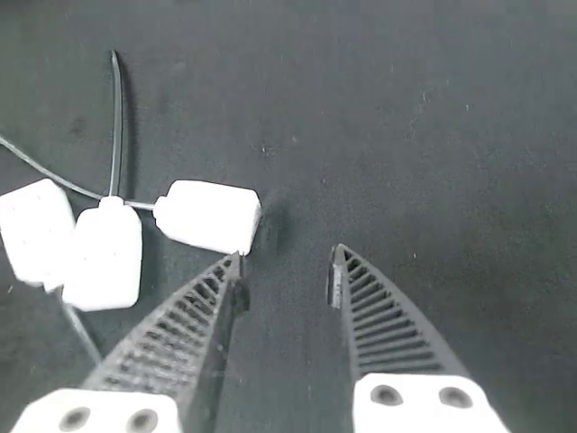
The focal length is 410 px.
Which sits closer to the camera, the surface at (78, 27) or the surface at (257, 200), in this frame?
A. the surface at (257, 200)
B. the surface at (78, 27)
A. the surface at (257, 200)
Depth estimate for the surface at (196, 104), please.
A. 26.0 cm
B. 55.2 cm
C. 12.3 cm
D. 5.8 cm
A. 26.0 cm
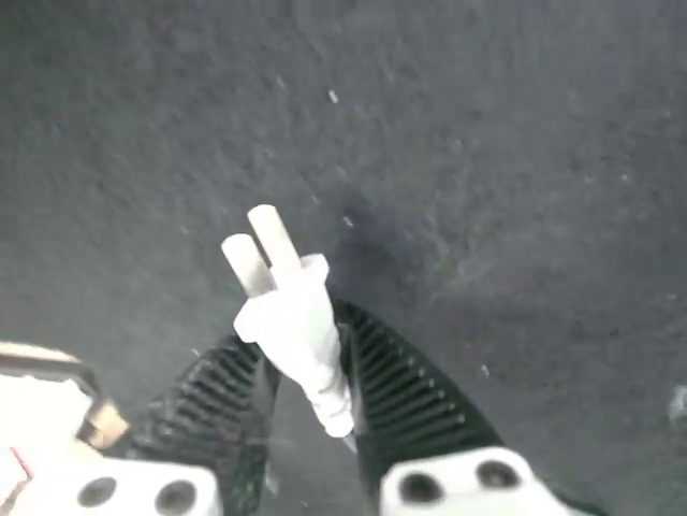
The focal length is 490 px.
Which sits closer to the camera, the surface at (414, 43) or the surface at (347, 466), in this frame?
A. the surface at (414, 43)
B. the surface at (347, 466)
A. the surface at (414, 43)
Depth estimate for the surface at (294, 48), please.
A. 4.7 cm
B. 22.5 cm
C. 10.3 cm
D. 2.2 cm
C. 10.3 cm
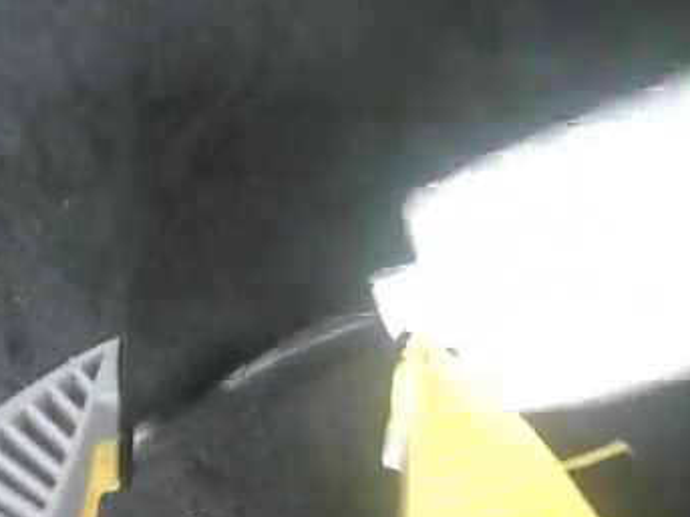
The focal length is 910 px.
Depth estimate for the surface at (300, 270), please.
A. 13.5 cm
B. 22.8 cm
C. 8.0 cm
A. 13.5 cm
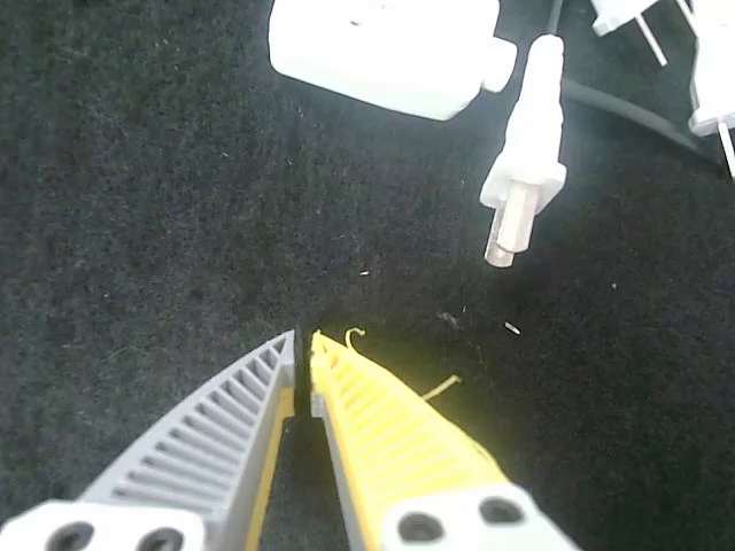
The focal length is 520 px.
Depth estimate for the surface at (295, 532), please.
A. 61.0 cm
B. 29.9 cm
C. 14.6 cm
C. 14.6 cm
